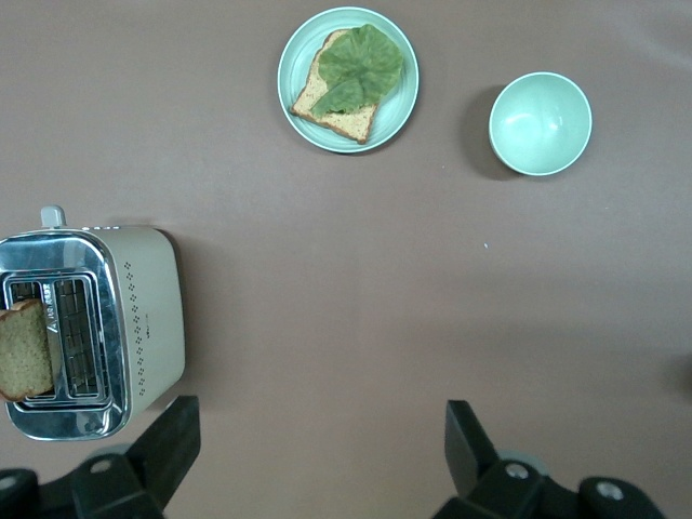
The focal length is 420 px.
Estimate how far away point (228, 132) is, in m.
0.62
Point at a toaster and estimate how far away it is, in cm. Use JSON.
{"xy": [92, 330], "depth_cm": 48.3}
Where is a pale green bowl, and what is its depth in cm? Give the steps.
Location: (540, 122)
Edge pixels: (540, 71), (540, 175)
Apparent size = 175 - 71 = 104 px
Actual size ~ 13.8 cm
Depth = focal length * actual size / apparent size = 420 * 13.8 / 104 = 55.7 cm
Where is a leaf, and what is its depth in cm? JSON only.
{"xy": [348, 80], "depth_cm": 58.1}
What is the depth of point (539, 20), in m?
0.59
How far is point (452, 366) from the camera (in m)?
0.65
